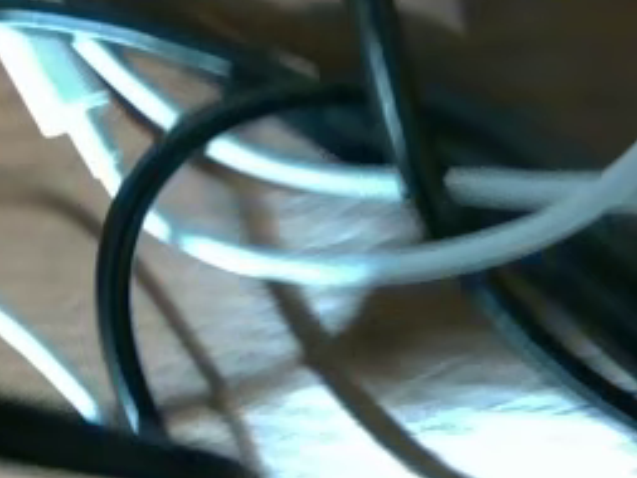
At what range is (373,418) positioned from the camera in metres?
0.11

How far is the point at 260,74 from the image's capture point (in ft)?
0.32

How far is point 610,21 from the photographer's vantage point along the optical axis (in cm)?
8.8

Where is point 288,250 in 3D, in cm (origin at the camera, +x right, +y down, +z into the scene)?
(-0.4, 0.2, 10.9)

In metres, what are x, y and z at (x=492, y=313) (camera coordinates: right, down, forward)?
(0.020, 0.009, 0.097)

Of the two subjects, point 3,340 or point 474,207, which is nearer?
point 474,207

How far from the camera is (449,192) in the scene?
94 mm

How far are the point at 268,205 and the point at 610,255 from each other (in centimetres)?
4.2

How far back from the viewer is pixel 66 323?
0.415 feet

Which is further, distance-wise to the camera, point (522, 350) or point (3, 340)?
point (3, 340)

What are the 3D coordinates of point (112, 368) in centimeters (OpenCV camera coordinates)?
(-2.9, 1.8, 11.3)

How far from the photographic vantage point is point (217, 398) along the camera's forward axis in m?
0.12

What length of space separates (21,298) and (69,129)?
0.03 m

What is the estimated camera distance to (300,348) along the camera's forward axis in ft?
0.37

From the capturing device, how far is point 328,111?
0.322ft

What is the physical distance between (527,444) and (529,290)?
0.069ft

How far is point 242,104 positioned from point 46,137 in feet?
0.12

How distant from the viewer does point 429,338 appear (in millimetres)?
105

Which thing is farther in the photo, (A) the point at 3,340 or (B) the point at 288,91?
(A) the point at 3,340

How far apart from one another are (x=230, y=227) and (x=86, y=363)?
37 mm
